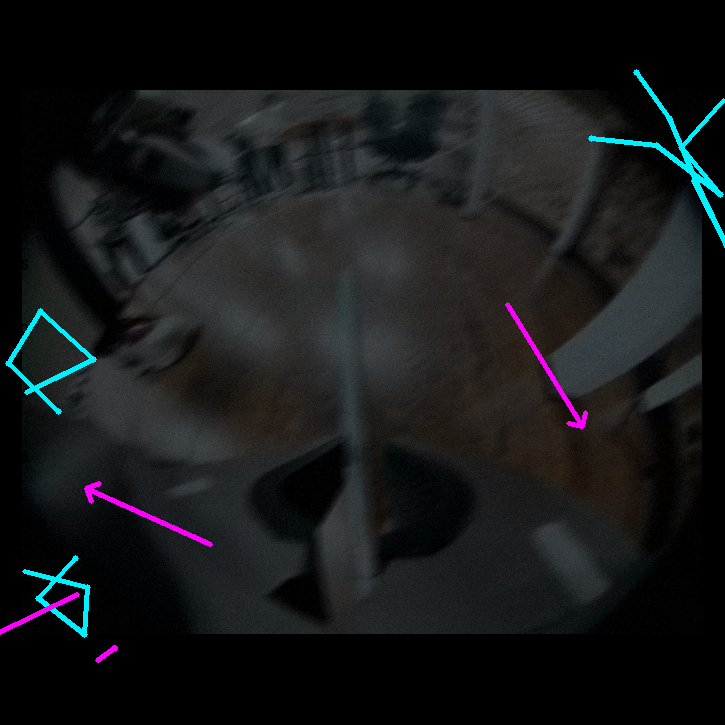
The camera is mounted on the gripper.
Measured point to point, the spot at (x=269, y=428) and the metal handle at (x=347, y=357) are 107 millimeters apart.
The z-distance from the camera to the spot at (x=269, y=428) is 137 millimeters.
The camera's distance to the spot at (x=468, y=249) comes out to 287 millimeters.
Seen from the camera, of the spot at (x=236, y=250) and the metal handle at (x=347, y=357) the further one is the spot at (x=236, y=250).
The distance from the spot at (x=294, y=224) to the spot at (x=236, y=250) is 229 millimeters.
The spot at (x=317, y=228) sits 393 millimeters from the camera.
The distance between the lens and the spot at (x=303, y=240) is 353 millimeters.
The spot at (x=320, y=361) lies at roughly 169 millimeters from the camera.
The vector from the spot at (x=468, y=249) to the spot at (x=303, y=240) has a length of 410 millimeters.
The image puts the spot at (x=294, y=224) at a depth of 458 millimeters.
